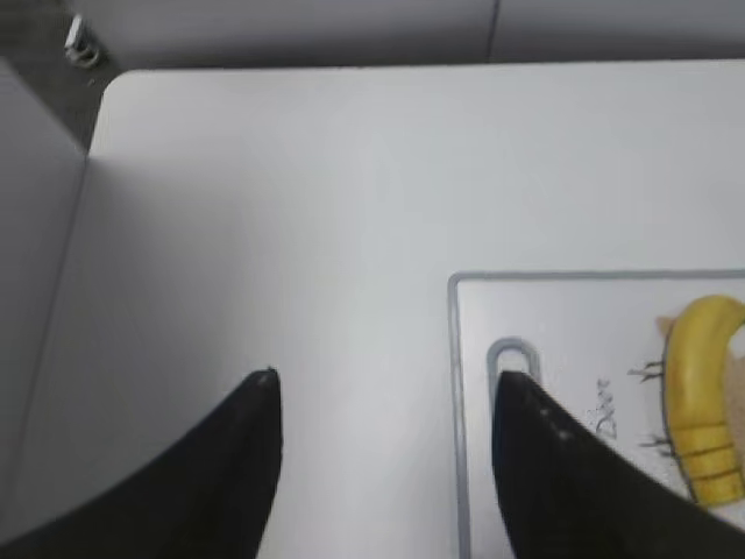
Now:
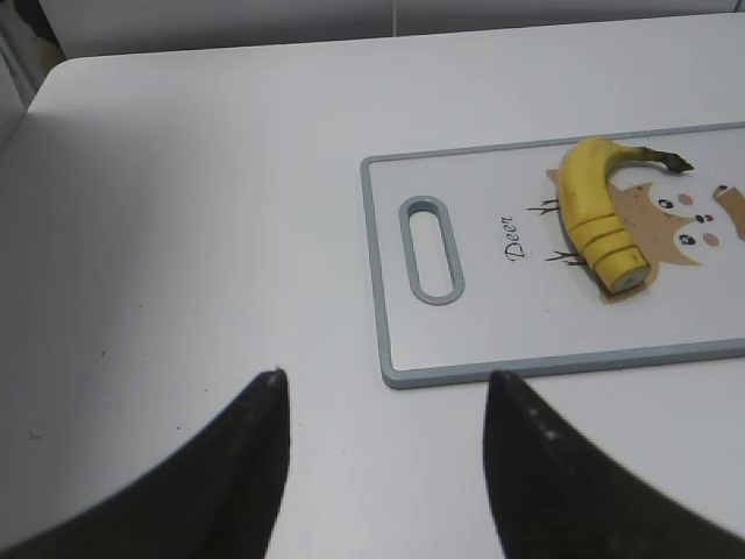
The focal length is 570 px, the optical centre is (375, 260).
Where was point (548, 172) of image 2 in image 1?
[659, 321]
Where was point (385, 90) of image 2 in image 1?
[481, 154]
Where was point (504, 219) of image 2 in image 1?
[601, 382]
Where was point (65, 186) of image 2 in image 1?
[143, 278]
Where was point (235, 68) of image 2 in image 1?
[309, 100]
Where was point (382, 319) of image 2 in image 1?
[463, 502]
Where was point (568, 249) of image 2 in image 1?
[664, 435]
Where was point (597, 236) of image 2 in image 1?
[700, 451]
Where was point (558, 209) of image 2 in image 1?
[662, 379]
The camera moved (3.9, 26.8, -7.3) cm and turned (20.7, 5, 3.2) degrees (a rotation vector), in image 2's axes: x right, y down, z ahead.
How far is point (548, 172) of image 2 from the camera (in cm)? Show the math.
Same point in image 1: (659, 321)
Lens distortion: small
With the camera's turn undone = (659, 321) rotated by (-20.7, -5, -3.2) degrees = (634, 524)
Parallax in y = 524 - 172 = 352 px
Pixels from centre = 524 - 260 = 264 px
Depth = (focal length × move down - pixels from centre × move ahead) / parallax = (570 × 26.8 - 264 × (-7.3)) / 352 = (15276 - (-1927.2)) / 352 = 17203.2 / 352 = 48.9 cm
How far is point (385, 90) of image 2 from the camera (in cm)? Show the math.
Same point in image 1: (481, 154)
Lens distortion: small
With the camera's turn undone = (481, 154) rotated by (-20.7, -5, -3.2) degrees = (429, 358)
Parallax in y = 358 - 90 = 268 px
Pixels from centre = 358 - 260 = 98 px
Depth = (focal length × move down - pixels from centre × move ahead) / parallax = (570 × 26.8 - 98 × (-7.3)) / 268 = (15276 - (-715.4)) / 268 = 15991.4 / 268 = 59.7 cm
